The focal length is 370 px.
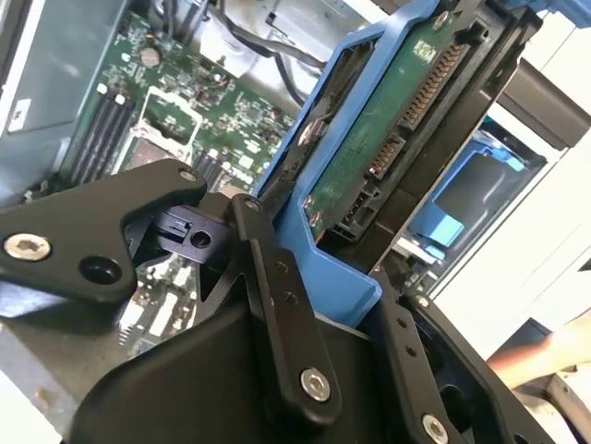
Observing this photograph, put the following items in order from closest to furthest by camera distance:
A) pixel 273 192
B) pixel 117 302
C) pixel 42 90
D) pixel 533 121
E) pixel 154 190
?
pixel 117 302 < pixel 154 190 < pixel 273 192 < pixel 533 121 < pixel 42 90

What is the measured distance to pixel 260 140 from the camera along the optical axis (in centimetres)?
45.2

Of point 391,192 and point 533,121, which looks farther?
point 533,121

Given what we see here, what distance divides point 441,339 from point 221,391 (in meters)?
0.071

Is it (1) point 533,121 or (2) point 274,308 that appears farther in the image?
(1) point 533,121

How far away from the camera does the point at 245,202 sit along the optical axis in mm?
119

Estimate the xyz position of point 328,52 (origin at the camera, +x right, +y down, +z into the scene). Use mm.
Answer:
(32, -154, 335)

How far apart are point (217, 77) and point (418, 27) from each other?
1.141 feet

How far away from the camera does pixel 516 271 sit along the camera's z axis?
0.589 m

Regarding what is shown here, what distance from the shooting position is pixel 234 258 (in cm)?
10.3

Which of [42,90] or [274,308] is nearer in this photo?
[274,308]

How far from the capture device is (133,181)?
97 millimetres

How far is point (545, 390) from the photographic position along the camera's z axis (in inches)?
39.58

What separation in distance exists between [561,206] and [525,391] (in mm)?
650

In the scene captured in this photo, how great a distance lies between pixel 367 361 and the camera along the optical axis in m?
0.093

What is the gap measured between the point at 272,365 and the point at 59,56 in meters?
0.370

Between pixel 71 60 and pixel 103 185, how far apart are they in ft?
1.113

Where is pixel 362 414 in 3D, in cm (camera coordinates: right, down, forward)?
(1.4, 4.1, 7.6)

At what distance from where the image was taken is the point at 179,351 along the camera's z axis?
6.7 cm

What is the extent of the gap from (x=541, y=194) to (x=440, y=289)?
0.290m

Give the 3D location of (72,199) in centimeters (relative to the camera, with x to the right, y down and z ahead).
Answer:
(-4.8, -0.5, 7.9)

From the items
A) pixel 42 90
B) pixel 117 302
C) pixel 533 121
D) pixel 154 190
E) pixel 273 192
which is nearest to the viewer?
pixel 117 302

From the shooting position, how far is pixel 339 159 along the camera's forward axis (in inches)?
4.97
